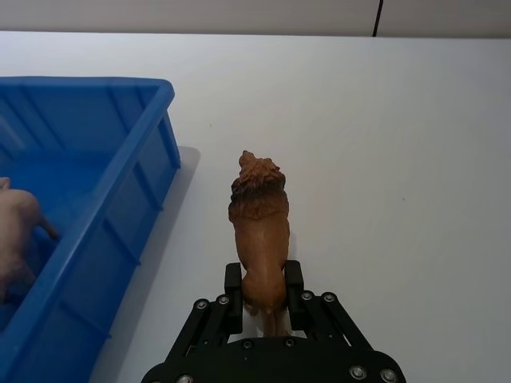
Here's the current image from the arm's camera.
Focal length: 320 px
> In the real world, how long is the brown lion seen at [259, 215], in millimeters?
80 millimetres
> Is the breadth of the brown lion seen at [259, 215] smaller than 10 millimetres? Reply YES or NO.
NO
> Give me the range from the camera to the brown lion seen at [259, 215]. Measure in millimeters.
164 millimetres
